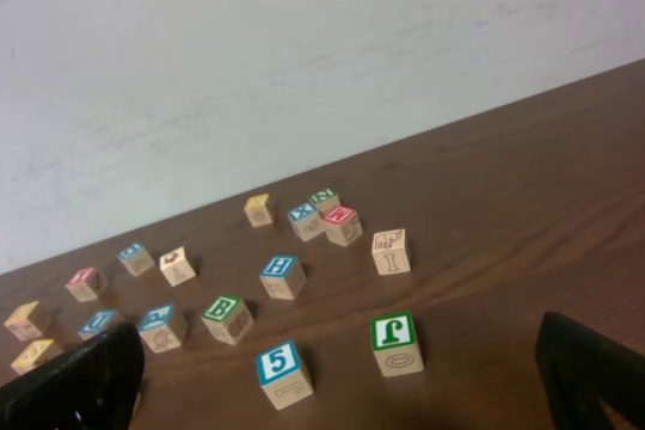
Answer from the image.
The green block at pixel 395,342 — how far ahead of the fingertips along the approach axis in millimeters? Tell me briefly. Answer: The green block at pixel 395,342 is 130 mm ahead.
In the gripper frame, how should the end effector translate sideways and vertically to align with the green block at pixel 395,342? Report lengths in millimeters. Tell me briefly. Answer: You'd move 42 mm right and 117 mm down.
